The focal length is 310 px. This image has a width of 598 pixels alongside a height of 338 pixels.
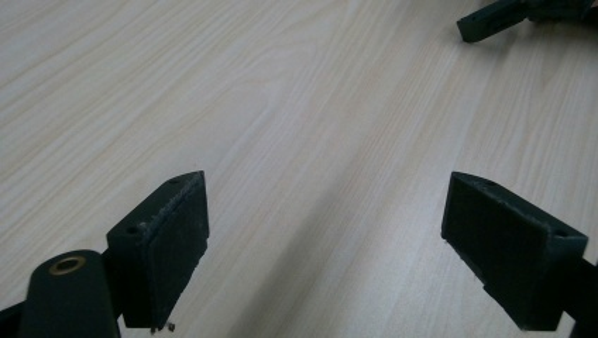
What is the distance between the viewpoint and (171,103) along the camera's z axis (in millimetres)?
196

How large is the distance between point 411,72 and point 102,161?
0.711ft

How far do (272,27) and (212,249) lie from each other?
170mm

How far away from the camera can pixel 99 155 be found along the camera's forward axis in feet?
0.58

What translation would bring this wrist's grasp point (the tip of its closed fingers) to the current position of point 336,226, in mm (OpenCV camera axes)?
(12, 25, 61)

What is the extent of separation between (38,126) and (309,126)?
0.536ft

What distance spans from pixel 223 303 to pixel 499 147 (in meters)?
0.20

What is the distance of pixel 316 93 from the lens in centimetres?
21.2

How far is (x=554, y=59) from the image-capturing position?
0.820 ft

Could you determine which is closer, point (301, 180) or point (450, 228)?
point (450, 228)

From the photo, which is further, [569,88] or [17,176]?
[569,88]

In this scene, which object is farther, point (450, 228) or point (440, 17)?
point (440, 17)

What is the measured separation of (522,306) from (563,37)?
11.83 inches

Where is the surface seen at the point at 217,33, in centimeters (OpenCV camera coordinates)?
(-6.0, -10.1, 22.6)

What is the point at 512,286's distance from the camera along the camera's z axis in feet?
0.23

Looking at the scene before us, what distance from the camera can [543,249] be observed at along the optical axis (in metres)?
0.06

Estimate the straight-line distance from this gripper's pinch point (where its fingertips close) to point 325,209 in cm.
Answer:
6.6

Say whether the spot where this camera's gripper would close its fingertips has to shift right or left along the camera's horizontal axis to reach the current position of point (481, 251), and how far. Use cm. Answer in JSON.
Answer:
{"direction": "right", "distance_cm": 3.8}

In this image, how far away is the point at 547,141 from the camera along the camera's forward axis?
0.21 meters

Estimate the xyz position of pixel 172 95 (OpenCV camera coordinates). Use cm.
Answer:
(-8.2, -4.9, 19.9)

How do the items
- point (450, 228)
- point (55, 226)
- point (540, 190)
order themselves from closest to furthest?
point (450, 228), point (55, 226), point (540, 190)

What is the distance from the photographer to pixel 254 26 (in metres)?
0.23

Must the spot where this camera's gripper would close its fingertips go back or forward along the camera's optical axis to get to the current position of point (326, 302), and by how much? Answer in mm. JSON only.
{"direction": "forward", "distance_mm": 44}

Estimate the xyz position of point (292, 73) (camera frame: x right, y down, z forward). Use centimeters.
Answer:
(-0.5, -6.8, 21.7)

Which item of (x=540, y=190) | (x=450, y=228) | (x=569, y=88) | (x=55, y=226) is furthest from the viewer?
(x=569, y=88)

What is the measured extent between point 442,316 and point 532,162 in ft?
0.41

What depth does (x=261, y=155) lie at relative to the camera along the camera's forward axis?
18.8 centimetres
